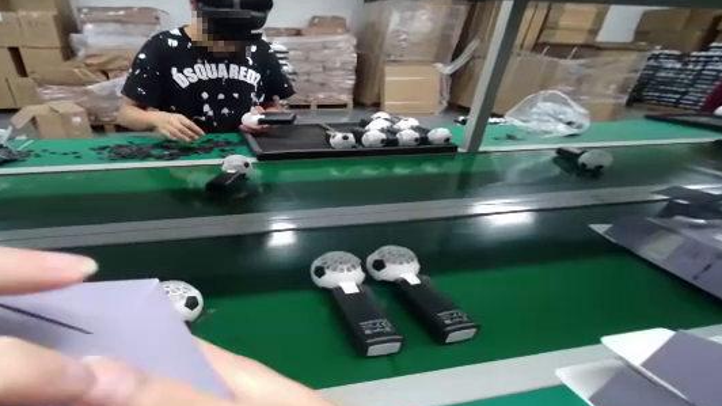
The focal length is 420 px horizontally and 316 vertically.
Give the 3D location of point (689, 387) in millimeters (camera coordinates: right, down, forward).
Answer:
(232, 178, 333)

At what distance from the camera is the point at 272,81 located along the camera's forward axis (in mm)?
1426

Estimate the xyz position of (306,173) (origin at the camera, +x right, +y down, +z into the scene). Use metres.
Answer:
(-0.164, -0.110, 1.243)

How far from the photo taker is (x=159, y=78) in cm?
119.6

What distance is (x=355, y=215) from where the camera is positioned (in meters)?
1.332

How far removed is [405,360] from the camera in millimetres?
404

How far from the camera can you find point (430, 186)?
130.9cm

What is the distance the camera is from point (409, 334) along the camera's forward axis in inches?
16.91

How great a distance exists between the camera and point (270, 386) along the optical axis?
0.129m

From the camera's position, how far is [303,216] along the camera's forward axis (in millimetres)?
1322

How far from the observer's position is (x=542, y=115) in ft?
5.234
